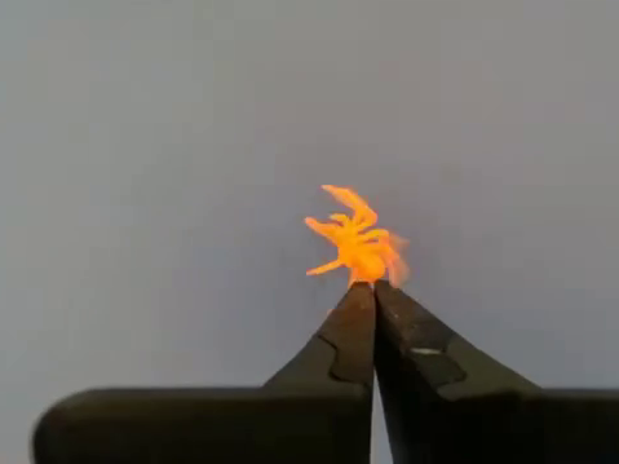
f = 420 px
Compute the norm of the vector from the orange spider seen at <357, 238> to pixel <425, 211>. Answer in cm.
2.2cm
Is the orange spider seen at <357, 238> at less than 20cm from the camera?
yep
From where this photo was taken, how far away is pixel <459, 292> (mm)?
124mm
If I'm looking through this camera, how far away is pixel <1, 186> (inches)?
5.4in
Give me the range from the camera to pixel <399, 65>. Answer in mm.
122mm
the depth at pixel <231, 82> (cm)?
12.8cm
